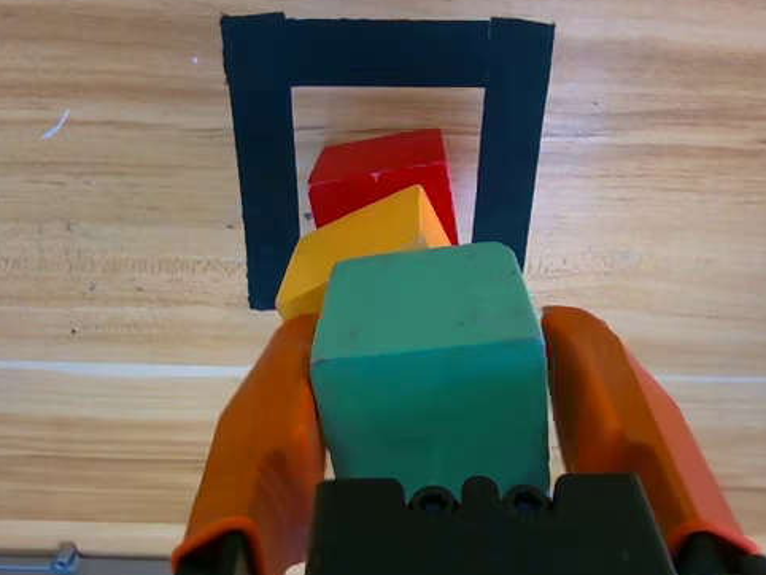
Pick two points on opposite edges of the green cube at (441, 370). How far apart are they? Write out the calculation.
Physical size ≈ 4.1 cm
Opposite edges: (311, 377), (545, 366)
Size in pixels = √((545 - 311)² + (377 - 366)²) = 234 px
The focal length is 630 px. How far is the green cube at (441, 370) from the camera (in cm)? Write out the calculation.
Depth = focal length · physical size / size in pixels = 630 · 4.1 / 234 = 11.0 cm
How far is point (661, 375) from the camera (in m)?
0.252
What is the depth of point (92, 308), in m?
0.239
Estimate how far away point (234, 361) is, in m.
0.251
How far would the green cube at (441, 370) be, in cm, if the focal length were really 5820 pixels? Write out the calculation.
Depth = focal length · physical size / size in pixels = 5820 · 4.1 / 234 = 102.0 cm
